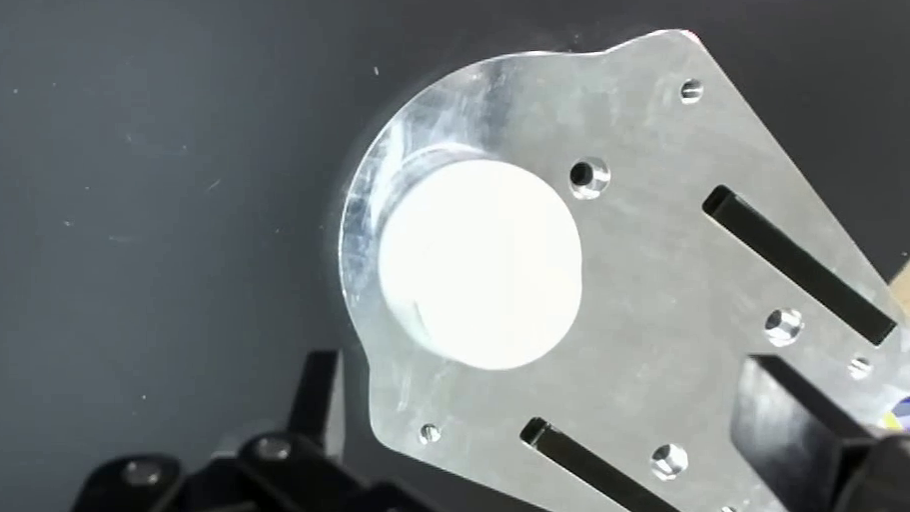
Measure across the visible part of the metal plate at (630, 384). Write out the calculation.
Real size ≈ 17.4 cm
Opposite edges: (456, 473), (808, 185)
Size in pixels = √((808 - 456)² + (473 - 185)²) = 455 px
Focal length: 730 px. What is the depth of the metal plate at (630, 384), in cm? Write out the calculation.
Distance = focal length × real size / size in pixels = 730 × 17.4 / 455 = 27.9 cm
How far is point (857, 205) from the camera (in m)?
0.300
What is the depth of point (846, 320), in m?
0.290
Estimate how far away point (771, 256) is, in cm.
28.1
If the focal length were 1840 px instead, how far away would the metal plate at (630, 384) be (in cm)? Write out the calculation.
Distance = focal length × real size / size in pixels = 1840 × 17.4 / 455 = 70.4 cm
